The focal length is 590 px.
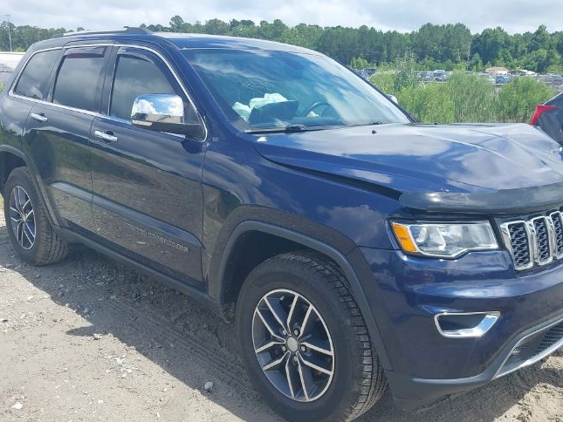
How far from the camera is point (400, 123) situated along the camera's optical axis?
12.8ft

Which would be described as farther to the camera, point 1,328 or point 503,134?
point 1,328

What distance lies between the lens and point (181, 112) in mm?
3322

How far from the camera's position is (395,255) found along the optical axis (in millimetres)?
2432

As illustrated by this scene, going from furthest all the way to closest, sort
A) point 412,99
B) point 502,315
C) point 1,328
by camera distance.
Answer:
point 412,99, point 1,328, point 502,315

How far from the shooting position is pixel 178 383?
11.4 ft

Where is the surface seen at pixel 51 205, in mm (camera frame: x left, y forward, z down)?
(1869, 4831, -45)

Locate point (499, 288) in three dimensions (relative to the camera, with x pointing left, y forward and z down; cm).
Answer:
(-91, 243, 32)

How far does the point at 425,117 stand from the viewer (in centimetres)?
1322

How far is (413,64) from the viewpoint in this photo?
1641 centimetres

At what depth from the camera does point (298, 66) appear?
4.06 m

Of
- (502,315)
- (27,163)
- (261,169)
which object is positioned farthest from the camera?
(27,163)

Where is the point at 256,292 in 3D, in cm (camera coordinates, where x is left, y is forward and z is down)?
(13, 303, 42)

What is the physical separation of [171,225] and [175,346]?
34.9 inches

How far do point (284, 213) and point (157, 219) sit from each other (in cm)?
117

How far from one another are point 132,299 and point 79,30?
91.4 inches

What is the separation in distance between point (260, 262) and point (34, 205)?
272cm

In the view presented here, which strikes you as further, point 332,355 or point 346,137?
point 346,137

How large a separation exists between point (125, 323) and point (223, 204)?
5.28 feet

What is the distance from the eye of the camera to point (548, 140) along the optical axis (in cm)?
336

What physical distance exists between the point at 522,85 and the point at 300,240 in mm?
14129

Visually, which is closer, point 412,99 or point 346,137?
point 346,137

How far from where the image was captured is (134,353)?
3.81 metres
